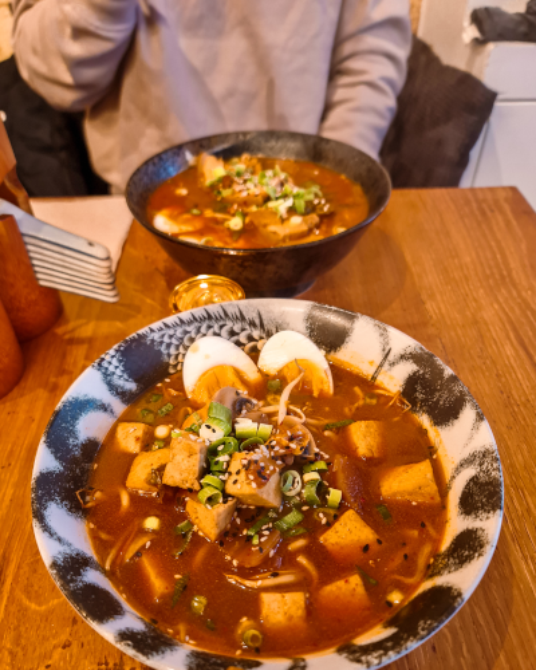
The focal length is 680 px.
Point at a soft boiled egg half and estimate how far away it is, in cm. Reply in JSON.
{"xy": [216, 369], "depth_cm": 40.7}
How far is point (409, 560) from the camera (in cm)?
33.1
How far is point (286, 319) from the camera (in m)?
0.417
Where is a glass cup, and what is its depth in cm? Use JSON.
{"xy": [204, 292], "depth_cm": 45.9}
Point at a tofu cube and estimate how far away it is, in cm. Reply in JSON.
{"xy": [410, 484], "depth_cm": 35.1}
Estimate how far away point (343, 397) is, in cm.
40.8
